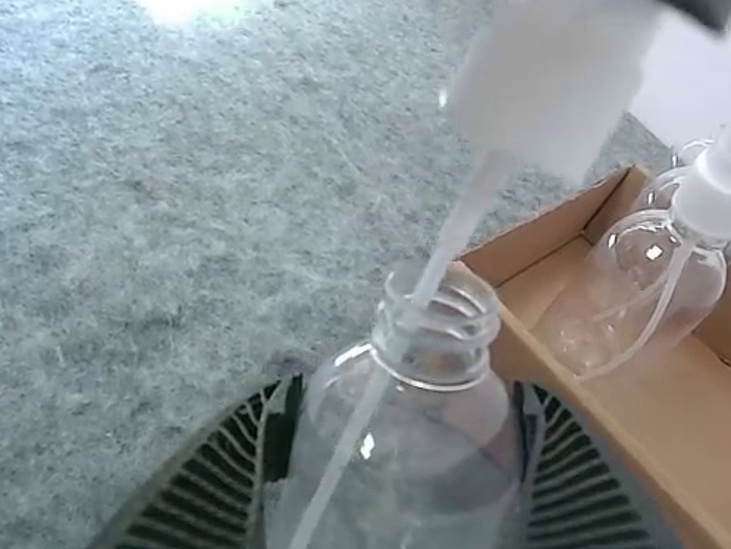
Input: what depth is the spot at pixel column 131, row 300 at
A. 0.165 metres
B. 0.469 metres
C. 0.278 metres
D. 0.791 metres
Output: C
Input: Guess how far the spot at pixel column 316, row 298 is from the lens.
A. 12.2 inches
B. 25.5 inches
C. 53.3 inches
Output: A
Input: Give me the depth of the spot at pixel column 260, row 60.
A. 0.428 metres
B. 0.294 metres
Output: A
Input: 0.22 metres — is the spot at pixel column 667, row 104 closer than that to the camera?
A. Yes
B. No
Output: B
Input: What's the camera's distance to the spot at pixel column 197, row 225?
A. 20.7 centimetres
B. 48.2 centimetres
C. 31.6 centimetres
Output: C
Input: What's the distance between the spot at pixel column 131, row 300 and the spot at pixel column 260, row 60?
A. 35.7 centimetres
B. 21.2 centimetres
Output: B
